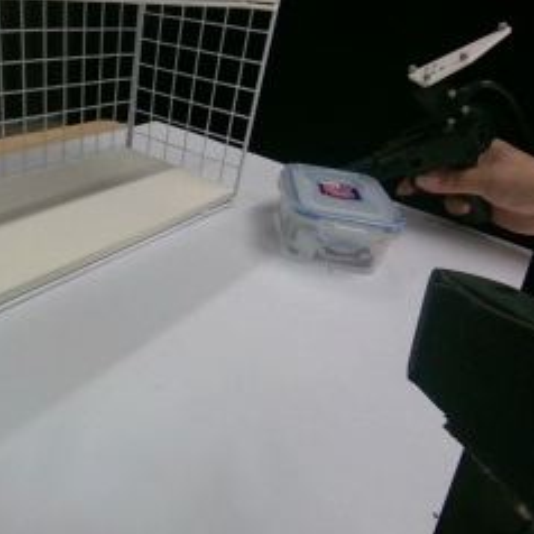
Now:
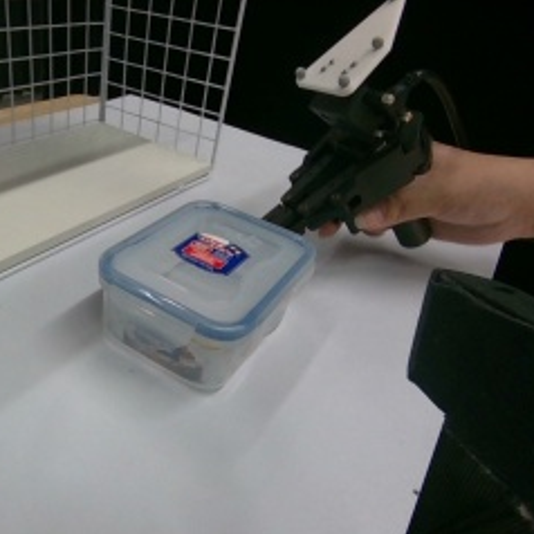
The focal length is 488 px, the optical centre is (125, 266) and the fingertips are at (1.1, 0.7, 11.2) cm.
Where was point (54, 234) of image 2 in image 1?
[85, 254]
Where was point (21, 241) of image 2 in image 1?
[52, 260]
